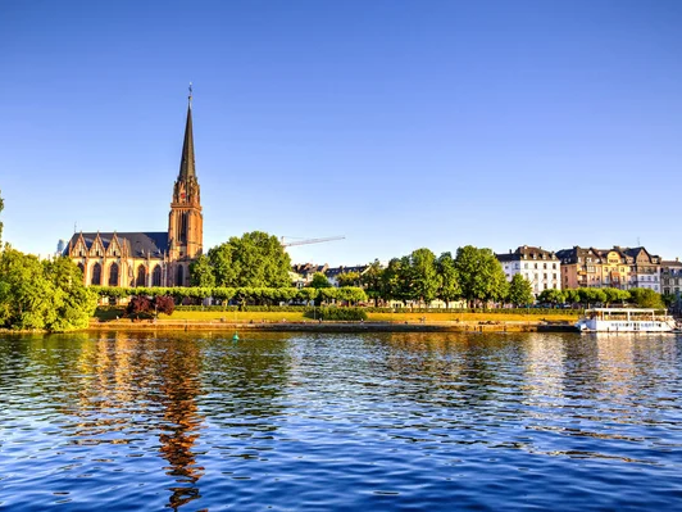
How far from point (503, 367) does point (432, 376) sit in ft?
29.7

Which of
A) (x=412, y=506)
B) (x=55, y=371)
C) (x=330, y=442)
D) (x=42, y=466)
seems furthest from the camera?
(x=55, y=371)

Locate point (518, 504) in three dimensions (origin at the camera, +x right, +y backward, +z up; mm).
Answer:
(4311, -14008, -6047)

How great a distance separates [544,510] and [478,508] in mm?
1542

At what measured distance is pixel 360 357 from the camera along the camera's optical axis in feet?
180

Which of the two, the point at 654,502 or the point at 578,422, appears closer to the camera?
the point at 654,502

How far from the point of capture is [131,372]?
40897mm

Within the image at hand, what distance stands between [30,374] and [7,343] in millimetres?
31110

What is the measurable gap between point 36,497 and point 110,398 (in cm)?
1621

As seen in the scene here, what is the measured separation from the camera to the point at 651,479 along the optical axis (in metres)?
16.4

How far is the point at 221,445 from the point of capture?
19759 millimetres

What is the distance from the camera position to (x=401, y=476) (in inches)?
641

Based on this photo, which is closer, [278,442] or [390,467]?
[390,467]

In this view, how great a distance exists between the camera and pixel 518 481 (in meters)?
15.9

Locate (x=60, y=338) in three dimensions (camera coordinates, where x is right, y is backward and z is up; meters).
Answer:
(-37.34, -76.64, -10.98)

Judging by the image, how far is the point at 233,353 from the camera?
57.6 metres

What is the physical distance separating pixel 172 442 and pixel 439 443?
371 inches

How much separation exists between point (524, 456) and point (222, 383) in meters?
21.8

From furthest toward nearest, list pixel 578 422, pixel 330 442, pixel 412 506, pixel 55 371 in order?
1. pixel 55 371
2. pixel 578 422
3. pixel 330 442
4. pixel 412 506

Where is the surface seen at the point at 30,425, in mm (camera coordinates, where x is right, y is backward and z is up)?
(-12409, -22941, -6767)

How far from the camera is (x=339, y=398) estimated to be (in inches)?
1190

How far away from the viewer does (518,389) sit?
34074mm

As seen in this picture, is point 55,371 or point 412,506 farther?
point 55,371
